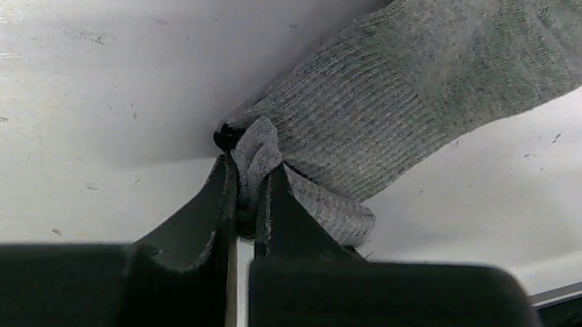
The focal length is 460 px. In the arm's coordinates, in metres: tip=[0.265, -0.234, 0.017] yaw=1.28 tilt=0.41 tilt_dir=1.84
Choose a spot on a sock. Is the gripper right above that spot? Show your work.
Sock: at (485, 29)
Where the gripper would land: (246, 145)
Offset right in the image ≈ 0.079 m
Offset up in the image ≈ 0.037 m
Image right, in the arm's axes = (cos(yaw), sin(yaw)) = (cos(1.28), sin(1.28)) = (0.287, 0.958)
Image up, in the arm's axes = (-sin(yaw), cos(yaw)) = (-0.958, 0.287)
Move = offset right × image right + offset up × image up = 0.079 × (0.287, 0.958) + 0.037 × (-0.958, 0.287) = (-0.013, 0.086) m
New position = tip + move = (0.265, -0.234) + (-0.013, 0.086) = (0.252, -0.148) m
Distance to move = √((-0.013)² + 0.086²) = 0.087 m
Lined up (within 0.02 m)? 0.087 ≥ 0.02, so no
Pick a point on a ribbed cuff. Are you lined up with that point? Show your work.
Ribbed cuff: at (286, 128)
Where the gripper would land: (246, 145)
Offset right in the image ≈ 0.012 m
Offset up in the image ≈ 0.008 m
Image right, in the arm's axes = (cos(yaw), sin(yaw)) = (cos(1.28), sin(1.28)) = (0.287, 0.958)
Image up, in the arm's axes = (-sin(yaw), cos(yaw)) = (-0.958, 0.287)
Move = offset right × image right + offset up × image up = 0.012 × (0.287, 0.958) + 0.008 × (-0.958, 0.287) = (-0.004, 0.014) m
New position = tip + move = (0.265, -0.234) + (-0.004, 0.014) = (0.261, -0.220) m
Distance to move = √((-0.004)² + 0.014²) = 0.015 m
Lined up (within 0.02 m)? 0.015 < 0.02, so yes
